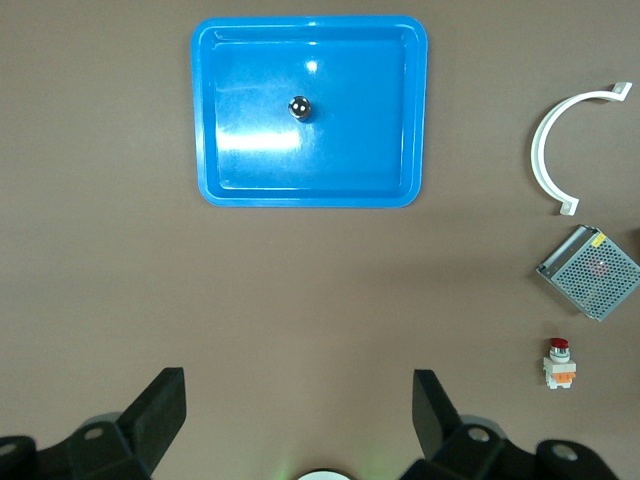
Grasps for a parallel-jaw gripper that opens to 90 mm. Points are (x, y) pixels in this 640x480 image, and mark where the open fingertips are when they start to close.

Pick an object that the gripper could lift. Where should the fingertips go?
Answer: [[287, 118], [316, 101]]

